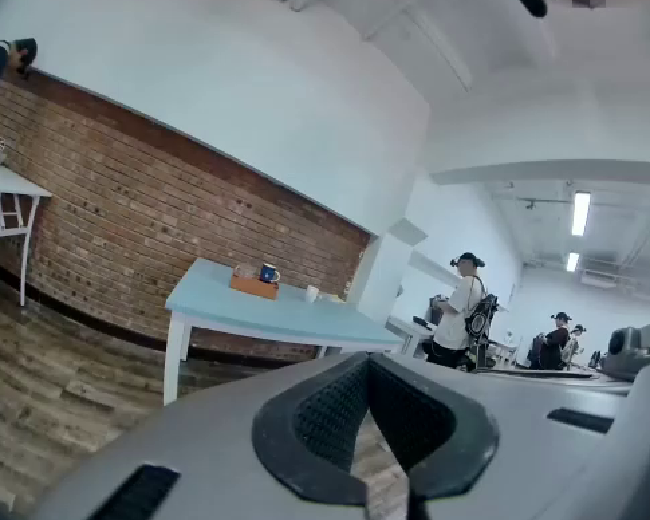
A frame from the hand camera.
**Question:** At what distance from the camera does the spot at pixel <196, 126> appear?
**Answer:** 3.3 ft.

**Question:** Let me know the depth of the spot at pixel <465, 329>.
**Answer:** 4.8 ft.

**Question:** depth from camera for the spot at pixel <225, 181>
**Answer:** 4.1 ft.

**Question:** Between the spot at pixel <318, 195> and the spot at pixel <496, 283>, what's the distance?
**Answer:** 13.2 ft.

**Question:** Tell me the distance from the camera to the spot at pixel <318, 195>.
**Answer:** 4.6 ft.

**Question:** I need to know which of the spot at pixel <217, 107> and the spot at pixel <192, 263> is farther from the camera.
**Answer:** The spot at pixel <192, 263>.

